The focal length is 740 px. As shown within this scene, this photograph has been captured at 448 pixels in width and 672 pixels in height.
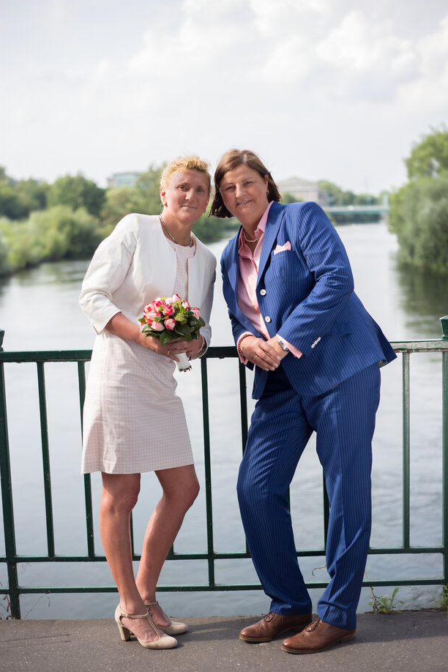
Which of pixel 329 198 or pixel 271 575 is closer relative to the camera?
pixel 271 575

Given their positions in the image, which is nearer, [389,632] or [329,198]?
[389,632]

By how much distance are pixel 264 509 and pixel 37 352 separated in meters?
1.08

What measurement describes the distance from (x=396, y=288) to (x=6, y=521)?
1537 inches

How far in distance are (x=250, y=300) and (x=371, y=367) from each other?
0.52 metres

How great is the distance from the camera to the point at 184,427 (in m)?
2.75

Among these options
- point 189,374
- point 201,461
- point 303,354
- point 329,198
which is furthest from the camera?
point 329,198

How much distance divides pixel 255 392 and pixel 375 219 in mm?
71706

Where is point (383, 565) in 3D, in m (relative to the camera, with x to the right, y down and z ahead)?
(1.30, 1.87, 6.02)

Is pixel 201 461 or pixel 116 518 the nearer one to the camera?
pixel 116 518

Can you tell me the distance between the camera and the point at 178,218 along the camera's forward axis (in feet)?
8.94

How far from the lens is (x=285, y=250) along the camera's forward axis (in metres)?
2.63

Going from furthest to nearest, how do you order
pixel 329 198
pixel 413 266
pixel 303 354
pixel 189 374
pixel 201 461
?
pixel 329 198 → pixel 413 266 → pixel 189 374 → pixel 201 461 → pixel 303 354

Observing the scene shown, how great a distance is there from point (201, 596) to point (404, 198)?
4209 cm

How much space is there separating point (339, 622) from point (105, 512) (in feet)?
3.01

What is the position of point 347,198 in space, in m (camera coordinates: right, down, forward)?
(10.55, -11.74, 63.11)

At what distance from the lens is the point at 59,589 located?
10.0 feet

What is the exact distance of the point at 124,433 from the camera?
8.63ft

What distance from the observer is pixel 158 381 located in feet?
8.77

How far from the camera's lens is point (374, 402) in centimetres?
264

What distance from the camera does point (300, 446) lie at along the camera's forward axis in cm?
274

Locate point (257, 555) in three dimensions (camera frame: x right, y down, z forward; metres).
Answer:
(0.12, 0.81, 2.72)

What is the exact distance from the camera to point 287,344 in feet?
8.38
